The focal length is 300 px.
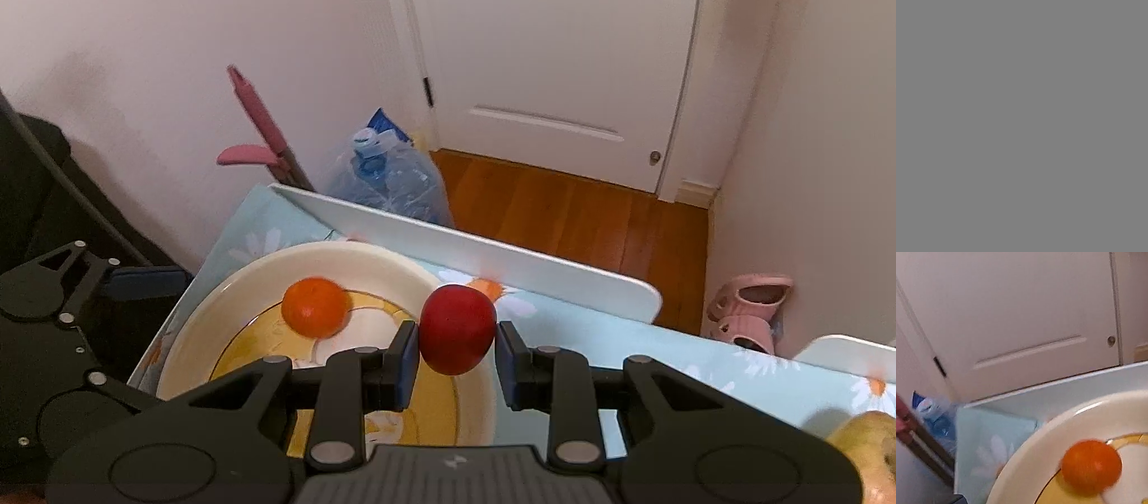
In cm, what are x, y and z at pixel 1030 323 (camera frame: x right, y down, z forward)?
(3.1, -21.8, 120.5)

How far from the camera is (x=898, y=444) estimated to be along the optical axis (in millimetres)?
926

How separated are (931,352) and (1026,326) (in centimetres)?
41.1

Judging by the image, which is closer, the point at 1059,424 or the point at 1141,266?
the point at 1059,424

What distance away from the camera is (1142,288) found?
1118 millimetres

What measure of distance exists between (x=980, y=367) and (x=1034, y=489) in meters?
1.153

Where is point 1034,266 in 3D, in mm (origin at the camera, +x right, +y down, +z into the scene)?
(35, -403, 1048)

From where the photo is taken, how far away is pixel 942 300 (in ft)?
3.631

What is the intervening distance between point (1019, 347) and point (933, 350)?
0.362 meters

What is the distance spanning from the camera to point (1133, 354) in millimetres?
1333

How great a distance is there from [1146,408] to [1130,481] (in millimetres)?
54

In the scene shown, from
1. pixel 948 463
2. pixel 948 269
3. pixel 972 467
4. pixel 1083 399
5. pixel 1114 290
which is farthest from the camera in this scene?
pixel 1114 290

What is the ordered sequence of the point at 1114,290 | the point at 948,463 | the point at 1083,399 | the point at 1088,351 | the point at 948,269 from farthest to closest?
the point at 1088,351 > the point at 1114,290 > the point at 948,269 > the point at 948,463 > the point at 1083,399

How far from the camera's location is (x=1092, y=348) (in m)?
1.306

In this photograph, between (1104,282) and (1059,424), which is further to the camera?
(1104,282)

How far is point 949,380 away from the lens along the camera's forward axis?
1355 mm

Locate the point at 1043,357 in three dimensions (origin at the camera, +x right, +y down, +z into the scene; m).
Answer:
(0.092, -0.090, 1.321)

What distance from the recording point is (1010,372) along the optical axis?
1364 mm

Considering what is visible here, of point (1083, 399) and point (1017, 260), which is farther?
point (1017, 260)

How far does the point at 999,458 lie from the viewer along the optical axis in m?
0.209

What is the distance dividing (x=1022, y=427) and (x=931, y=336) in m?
1.055

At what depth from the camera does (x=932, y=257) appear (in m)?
0.991

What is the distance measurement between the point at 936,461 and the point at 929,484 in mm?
431
